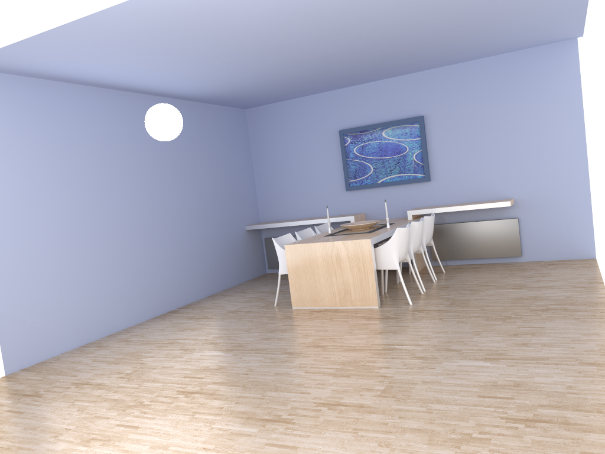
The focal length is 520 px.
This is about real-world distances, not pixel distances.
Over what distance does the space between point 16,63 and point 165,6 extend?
1.78 metres

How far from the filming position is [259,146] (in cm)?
844

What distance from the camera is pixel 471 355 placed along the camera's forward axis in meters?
3.68

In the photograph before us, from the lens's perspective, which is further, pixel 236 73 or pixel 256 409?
pixel 236 73

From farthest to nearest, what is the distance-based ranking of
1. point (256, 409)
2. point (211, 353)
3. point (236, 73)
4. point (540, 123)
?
point (540, 123), point (236, 73), point (211, 353), point (256, 409)

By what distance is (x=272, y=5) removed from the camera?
3.93 m

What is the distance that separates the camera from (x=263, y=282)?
7774 mm

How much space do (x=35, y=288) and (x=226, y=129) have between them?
3.89 meters

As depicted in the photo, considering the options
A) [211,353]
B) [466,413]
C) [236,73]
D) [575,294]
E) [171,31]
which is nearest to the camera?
[466,413]

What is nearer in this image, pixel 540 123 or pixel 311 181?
pixel 540 123

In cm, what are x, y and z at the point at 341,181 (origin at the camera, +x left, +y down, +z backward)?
(-59, -69, -789)

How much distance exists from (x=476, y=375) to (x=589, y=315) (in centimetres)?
154

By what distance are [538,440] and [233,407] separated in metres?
1.76

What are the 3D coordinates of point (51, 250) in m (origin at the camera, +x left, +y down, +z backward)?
(2.45, 0.23, -5.11)

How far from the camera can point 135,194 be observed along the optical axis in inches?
243

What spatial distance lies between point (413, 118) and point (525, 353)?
4342mm

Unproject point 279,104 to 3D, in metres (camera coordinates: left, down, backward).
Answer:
(0.37, -1.92, -8.20)

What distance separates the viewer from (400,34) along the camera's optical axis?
204 inches

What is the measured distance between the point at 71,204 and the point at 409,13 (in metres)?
3.76

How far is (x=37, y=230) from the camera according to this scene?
4999 mm

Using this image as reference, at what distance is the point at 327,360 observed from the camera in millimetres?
3943

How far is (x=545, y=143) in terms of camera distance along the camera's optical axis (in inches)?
260

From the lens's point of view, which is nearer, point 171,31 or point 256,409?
point 256,409
